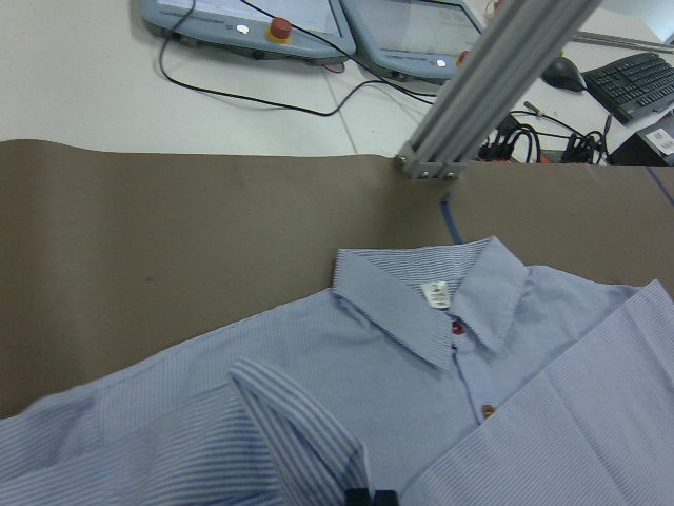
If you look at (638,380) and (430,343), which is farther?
(638,380)

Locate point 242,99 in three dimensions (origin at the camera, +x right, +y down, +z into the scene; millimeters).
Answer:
(-97, -160, 501)

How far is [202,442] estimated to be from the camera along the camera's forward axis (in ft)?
0.719

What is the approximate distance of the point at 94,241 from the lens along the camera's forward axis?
0.336 metres

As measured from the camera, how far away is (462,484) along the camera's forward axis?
35.0 centimetres

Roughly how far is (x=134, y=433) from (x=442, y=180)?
38.8cm

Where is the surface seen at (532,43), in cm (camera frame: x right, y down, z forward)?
(15.0, -16.4, 37.8)

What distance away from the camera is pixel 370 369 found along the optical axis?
370mm

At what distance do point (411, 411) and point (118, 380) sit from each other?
0.668ft

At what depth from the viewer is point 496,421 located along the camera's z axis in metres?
0.389

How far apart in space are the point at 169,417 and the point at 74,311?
104mm

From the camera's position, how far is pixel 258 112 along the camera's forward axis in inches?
19.29

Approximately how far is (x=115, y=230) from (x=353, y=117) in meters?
0.301

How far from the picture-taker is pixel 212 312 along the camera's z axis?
1.125 feet

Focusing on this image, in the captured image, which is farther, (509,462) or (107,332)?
(509,462)

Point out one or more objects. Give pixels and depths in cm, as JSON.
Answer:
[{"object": "neck label", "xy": [434, 294], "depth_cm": 43.3}]

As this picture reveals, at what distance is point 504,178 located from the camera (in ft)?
1.889

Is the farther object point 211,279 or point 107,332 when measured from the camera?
point 211,279
